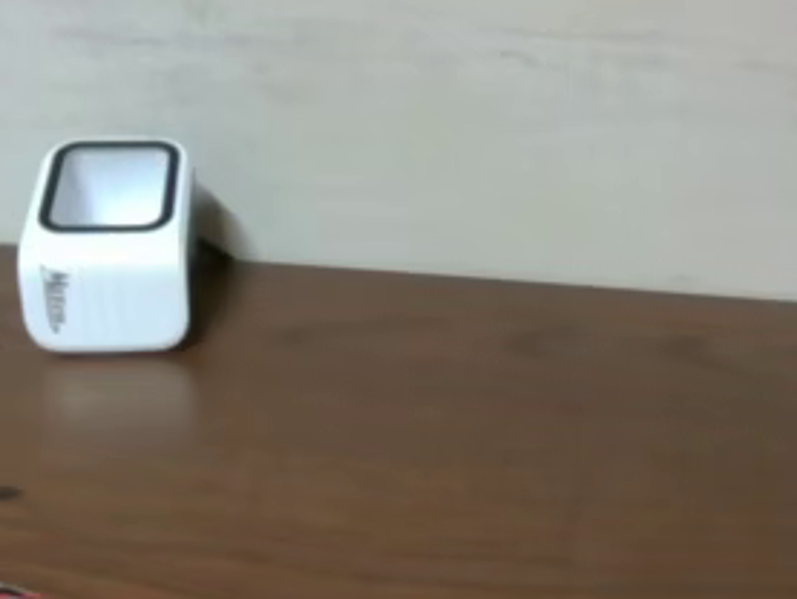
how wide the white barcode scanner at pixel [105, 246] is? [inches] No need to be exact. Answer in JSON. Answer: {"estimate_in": 3}
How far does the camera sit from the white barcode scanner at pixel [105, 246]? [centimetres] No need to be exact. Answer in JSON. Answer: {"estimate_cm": 48}
